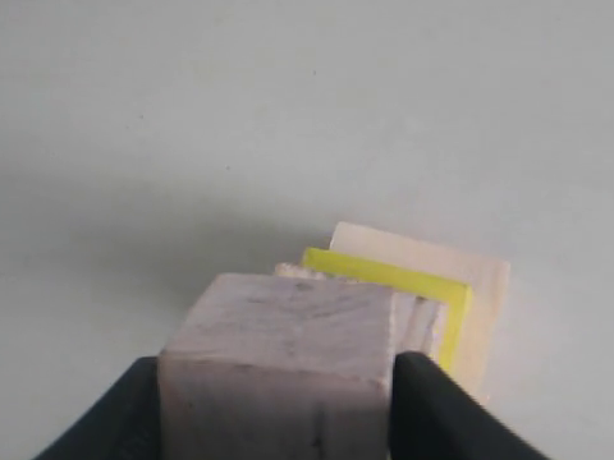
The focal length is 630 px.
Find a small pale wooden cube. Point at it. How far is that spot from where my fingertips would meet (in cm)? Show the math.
Where the fingertips would meet: pixel (281, 404), depth ≈ 12.0 cm
Small pale wooden cube: pixel (276, 366), depth ≈ 9.8 cm
Forward = object depth - fingertip depth = 9.8 - 12.0 = -2.2 cm
Right of the fingertips ≈ -0.1 cm
Down from the fingertips ≈ -1.2 cm
Total distance = sqrt(forward^2 + right^2 + down^2) = sqrt((-2.2)^2 + (-0.1)^2 + (-1.2)^2) = 2.5 cm
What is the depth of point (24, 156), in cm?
45.6
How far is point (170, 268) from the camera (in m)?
0.408
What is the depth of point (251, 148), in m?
0.401
